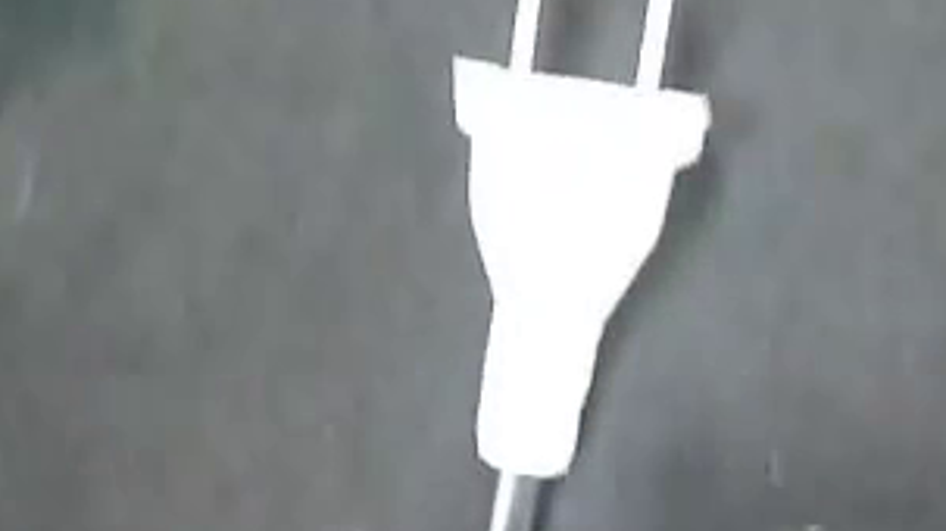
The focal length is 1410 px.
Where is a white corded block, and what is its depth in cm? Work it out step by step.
Location: (572, 160)
Opposite edges: (469, 195), (669, 195)
Span in pixels = 669 - 469 = 200 px
Actual span: about 2.0 cm
Depth = focal length * actual span / span in pixels = 1410 * 2.0 / 200 = 14.1 cm
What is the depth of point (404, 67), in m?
0.151
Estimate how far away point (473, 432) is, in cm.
15.5
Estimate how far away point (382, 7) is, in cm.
15.0
